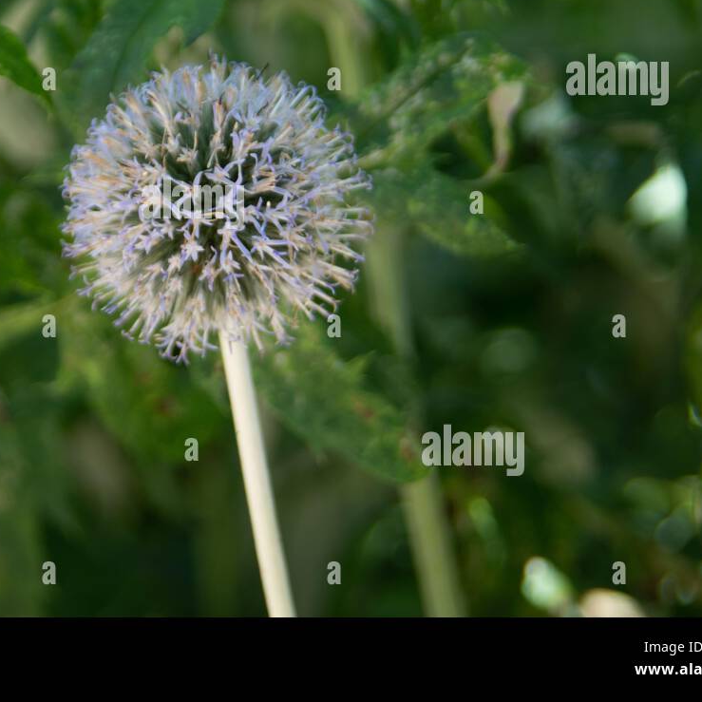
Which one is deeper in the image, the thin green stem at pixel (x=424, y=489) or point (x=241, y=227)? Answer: The thin green stem at pixel (x=424, y=489)
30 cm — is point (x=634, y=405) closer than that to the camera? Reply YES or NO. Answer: NO
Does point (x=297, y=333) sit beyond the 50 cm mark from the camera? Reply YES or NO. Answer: NO
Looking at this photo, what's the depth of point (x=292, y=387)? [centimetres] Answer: 30.2 cm
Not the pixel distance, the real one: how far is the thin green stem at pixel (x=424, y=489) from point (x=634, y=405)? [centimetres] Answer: 11.8 cm
